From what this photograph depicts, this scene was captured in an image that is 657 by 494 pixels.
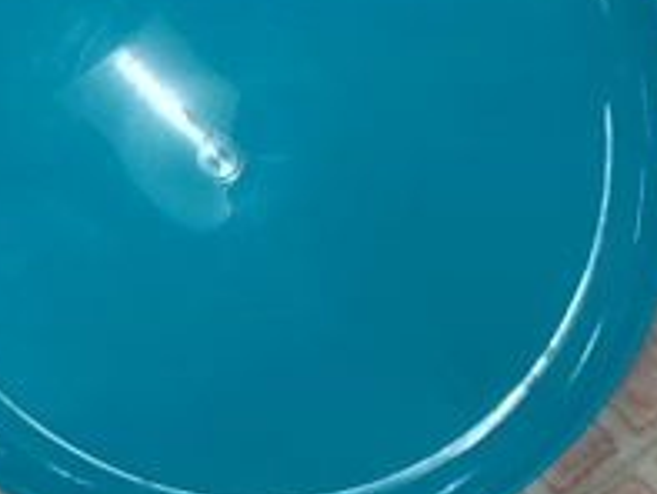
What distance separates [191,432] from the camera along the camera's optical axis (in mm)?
218

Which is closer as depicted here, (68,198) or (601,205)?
(601,205)

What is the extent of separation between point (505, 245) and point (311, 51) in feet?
0.173

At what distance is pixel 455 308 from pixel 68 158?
0.085 metres

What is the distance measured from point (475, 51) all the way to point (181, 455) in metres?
0.105

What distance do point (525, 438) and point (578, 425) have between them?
11 millimetres

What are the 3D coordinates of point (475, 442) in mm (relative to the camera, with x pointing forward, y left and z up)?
(206, -30, -39)

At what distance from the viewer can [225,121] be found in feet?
0.666

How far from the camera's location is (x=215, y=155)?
20.5cm

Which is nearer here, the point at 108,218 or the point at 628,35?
the point at 628,35

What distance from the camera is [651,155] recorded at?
0.184 meters

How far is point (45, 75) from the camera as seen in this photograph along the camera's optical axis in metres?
0.209

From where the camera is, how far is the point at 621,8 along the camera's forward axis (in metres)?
0.180

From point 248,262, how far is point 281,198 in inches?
0.60

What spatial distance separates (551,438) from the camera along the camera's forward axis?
7.84 inches

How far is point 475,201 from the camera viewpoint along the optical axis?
0.642ft

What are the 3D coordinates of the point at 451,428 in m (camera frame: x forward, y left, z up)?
(0.206, -0.025, -0.037)

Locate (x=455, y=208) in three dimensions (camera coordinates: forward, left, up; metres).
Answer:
(0.197, -0.025, 0.007)

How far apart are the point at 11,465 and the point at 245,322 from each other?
0.204ft

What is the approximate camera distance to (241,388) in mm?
214

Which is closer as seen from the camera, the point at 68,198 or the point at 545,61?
the point at 545,61
